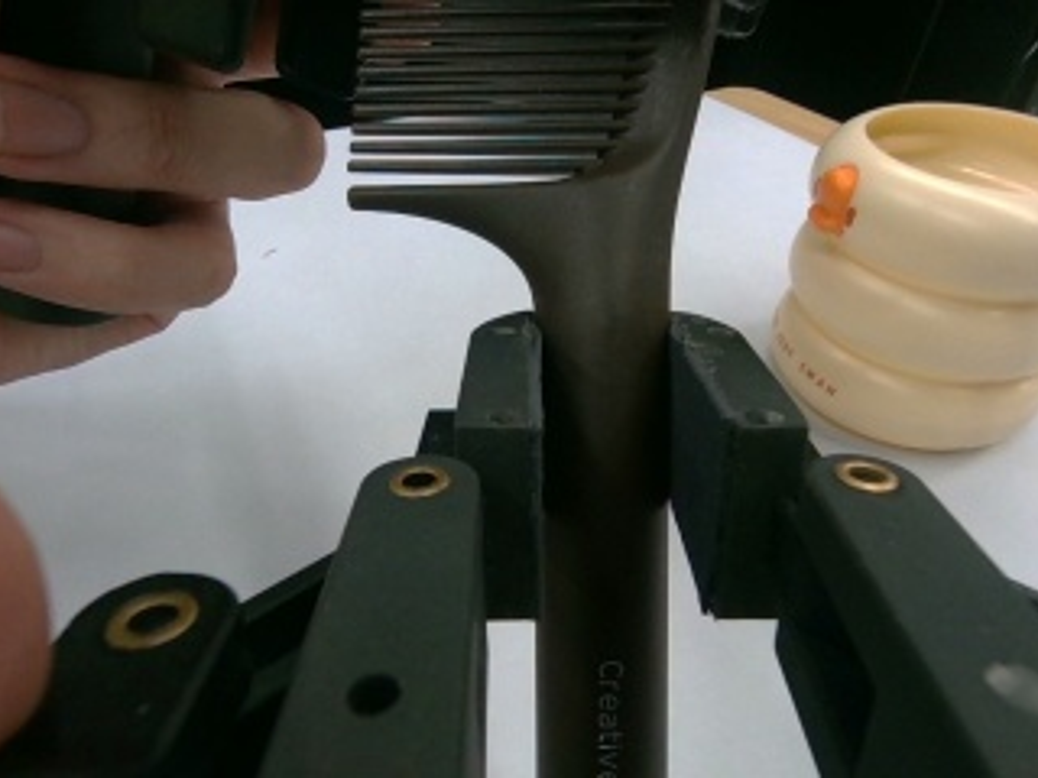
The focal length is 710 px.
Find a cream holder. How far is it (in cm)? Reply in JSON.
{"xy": [977, 215], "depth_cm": 20.0}
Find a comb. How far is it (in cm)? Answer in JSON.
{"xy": [523, 108], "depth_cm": 9.7}
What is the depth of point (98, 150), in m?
0.12
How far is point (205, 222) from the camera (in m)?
0.15
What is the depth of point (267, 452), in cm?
25.6
